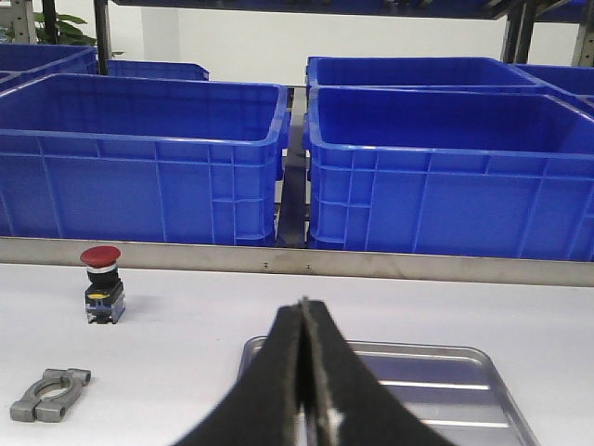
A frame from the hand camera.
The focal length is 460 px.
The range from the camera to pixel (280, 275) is 59.9 centimetres.
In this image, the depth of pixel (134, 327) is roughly 48.2 centimetres.
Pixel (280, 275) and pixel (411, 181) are 20.5 centimetres apart.
